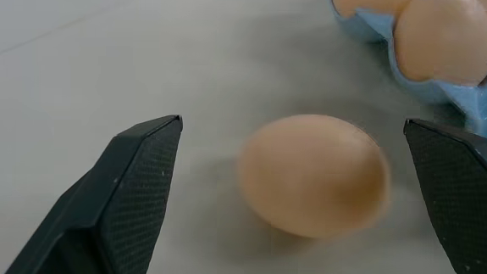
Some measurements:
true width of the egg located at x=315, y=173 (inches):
2
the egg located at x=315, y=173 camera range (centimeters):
9
